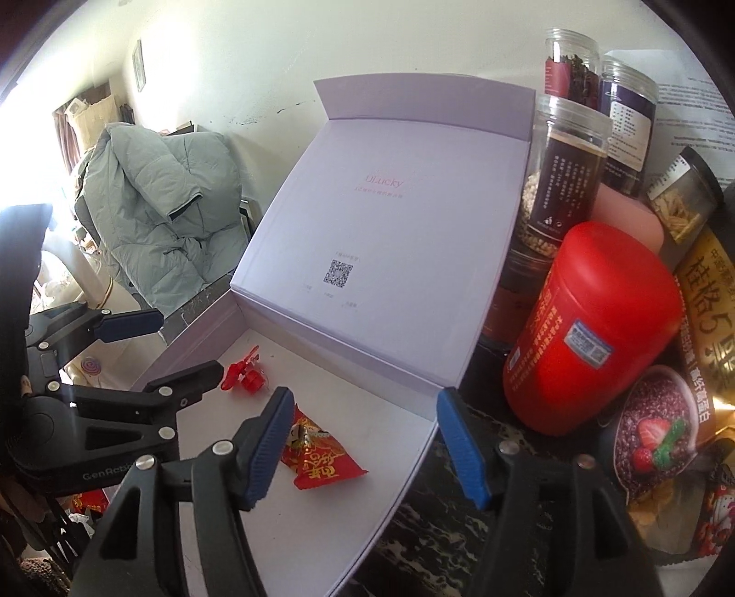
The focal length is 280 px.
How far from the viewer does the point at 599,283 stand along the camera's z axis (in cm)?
11.1

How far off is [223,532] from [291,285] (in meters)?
0.20

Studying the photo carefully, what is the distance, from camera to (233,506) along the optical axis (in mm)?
54

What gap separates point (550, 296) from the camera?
152 millimetres

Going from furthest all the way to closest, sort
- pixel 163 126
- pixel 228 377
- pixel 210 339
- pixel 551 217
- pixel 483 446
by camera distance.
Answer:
pixel 163 126 > pixel 210 339 > pixel 228 377 > pixel 551 217 > pixel 483 446

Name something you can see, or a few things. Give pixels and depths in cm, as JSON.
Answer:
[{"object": "packet", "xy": [321, 459], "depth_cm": 17.5}, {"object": "propeller toy", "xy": [244, 373], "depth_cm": 23.3}]

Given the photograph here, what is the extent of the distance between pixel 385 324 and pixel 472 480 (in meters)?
0.13

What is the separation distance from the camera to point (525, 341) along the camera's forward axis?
0.615ft

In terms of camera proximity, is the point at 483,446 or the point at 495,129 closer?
the point at 483,446

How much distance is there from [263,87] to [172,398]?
2.257ft

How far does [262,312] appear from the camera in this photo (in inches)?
9.71

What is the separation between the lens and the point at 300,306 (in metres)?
0.22

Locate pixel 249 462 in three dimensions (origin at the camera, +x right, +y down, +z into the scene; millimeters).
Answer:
(-33, 41, 68)

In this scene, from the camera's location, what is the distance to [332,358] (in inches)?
9.07

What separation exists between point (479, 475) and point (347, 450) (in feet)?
0.51

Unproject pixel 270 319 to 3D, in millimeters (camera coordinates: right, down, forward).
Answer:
(-86, 2, 248)

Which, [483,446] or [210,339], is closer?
[483,446]

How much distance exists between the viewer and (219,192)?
0.67 m
